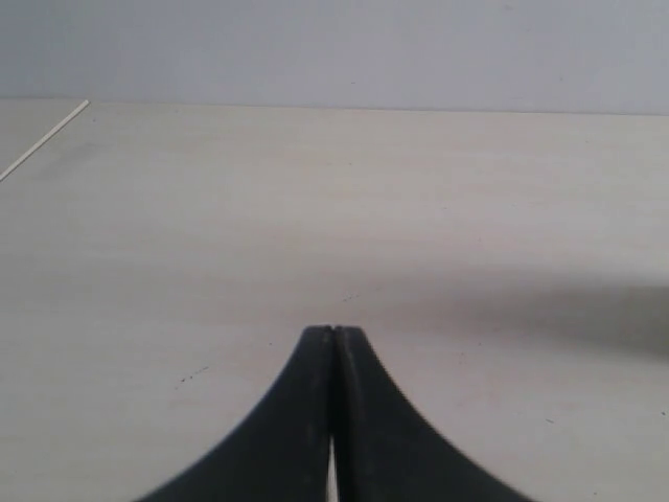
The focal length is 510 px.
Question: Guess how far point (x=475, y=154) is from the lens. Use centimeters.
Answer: about 56.3 centimeters

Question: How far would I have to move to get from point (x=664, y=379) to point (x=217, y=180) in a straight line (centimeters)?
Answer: about 40.4 centimeters

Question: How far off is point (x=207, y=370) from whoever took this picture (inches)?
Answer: about 12.9 inches

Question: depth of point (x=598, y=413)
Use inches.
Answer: about 11.8 inches

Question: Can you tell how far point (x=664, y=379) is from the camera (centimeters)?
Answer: about 32.0 centimeters

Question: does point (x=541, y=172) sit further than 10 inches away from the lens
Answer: yes

